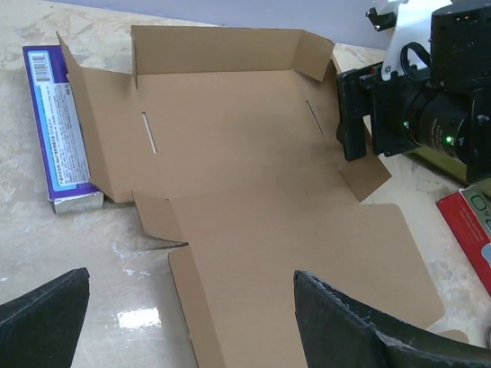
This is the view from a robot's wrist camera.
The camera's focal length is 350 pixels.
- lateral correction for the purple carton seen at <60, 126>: left
